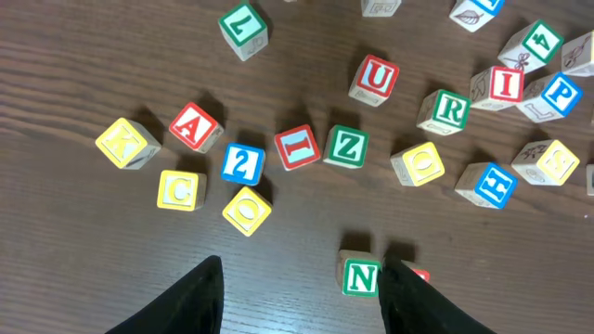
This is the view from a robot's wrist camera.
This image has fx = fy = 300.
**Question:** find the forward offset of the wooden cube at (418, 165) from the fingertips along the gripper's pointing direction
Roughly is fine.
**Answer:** 16 cm

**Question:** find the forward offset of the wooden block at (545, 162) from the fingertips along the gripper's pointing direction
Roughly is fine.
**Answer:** 16 cm

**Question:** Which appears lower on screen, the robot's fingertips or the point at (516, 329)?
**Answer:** the point at (516, 329)

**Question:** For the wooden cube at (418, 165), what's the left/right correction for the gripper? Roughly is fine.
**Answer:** 10 cm right

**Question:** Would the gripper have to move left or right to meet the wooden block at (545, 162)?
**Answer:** right

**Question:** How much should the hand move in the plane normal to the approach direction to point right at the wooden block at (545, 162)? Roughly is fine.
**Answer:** 21 cm right; 4 cm down

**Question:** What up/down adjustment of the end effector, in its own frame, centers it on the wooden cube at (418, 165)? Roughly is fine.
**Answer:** 4 cm down

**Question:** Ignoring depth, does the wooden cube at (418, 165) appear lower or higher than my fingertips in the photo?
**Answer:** higher

